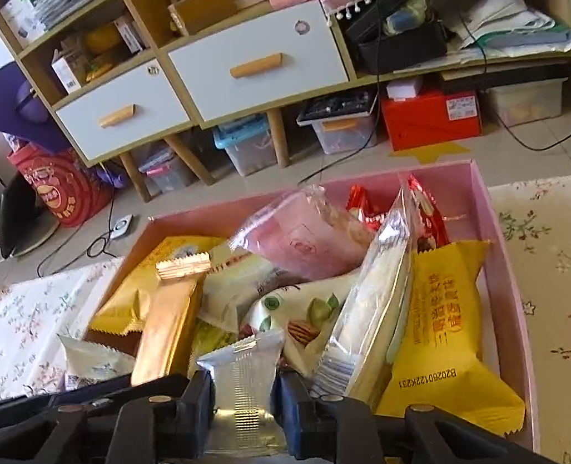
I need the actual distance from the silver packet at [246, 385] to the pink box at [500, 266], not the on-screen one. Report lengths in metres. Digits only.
0.141
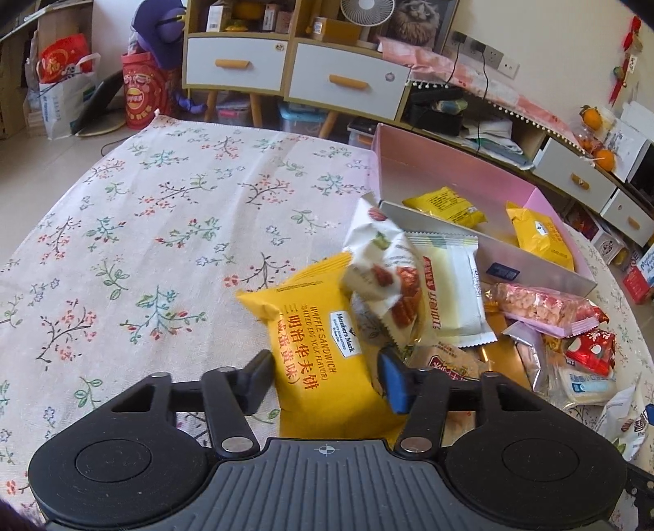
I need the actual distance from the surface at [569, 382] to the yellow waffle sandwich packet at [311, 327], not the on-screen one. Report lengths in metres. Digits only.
0.204
